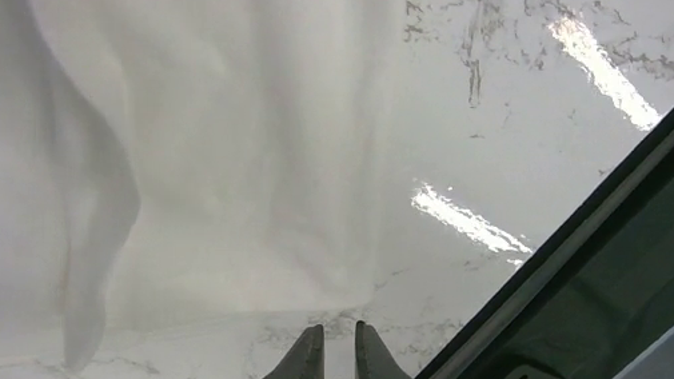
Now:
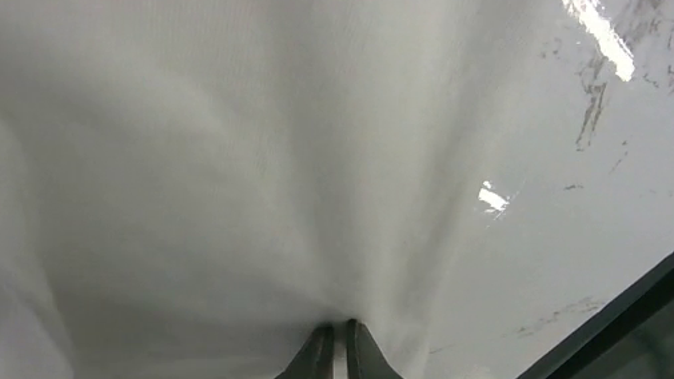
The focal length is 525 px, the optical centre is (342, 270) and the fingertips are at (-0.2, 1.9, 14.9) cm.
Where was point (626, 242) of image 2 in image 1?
[536, 189]
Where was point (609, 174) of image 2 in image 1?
[501, 128]
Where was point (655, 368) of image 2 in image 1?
[605, 323]
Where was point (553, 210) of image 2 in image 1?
[464, 154]
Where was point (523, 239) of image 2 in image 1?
[446, 177]
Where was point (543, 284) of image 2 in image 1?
[474, 220]
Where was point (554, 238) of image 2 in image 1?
[471, 178]
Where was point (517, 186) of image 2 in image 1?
[431, 131]
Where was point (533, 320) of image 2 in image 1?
[474, 255]
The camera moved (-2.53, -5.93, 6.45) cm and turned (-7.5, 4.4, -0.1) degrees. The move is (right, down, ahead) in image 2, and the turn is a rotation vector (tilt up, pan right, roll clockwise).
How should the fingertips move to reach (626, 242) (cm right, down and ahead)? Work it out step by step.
In image 1: (536, 189)
Lens distortion: small
Without the rotation = (536, 189) rotated by (7.5, -4.4, 0.1) degrees = (496, 120)
Disparity in x = 496 - 626 = -130 px
Pixels from centre = 496 - 342 = 154 px
Depth = (focal length * move right - pixels from centre * move ahead) / disparity = (525 * (-2.53) - 154 * 6.45) / (-130) = (-1328.25 - 993.3) / (-130) = -2321.55 / (-130) = 17.9 cm
Right of the camera = (x - centre x) * depth / focal length = (626 - 342) * 17.9 / 525 = 9.7 cm
Down from the camera = (y - centre y) * depth / focal length = (242 - 270) * 17.9 / 525 = -1.0 cm
From the fingertips = (right, down, depth) - fingertips = (9.7, -1.0, 17.9) - (-0.2, 1.9, 14.9) = (9.9, -2.9, 3.0) cm
Would the fingertips close on that exact spot? no
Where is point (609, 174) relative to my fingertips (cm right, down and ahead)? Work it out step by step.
In image 1: (501, 128)
Lens distortion: small
Without the rotation = (501, 128) rotated by (7.5, -4.4, 0.1) degrees = (464, 55)
Disparity in x = 464 - 609 = -145 px
Pixels from centre = 464 - 342 = 122 px
Depth = (focal length * move right - pixels from centre * move ahead) / disparity = (525 * (-2.53) - 122 * 6.45) / (-145) = (-1328.25 - 786.9) / (-145) = -2115.15 / (-145) = 14.6 cm
Right of the camera = (x - centre x) * depth / focal length = (609 - 342) * 14.6 / 525 = 7.4 cm
Down from the camera = (y - centre y) * depth / focal length = (174 - 270) * 14.6 / 525 = -2.7 cm
From the fingertips = (right, down, depth) - fingertips = (7.4, -2.7, 14.6) - (-0.2, 1.9, 14.9) = (7.6, -4.6, -0.3) cm
Would the fingertips close on that exact spot? no
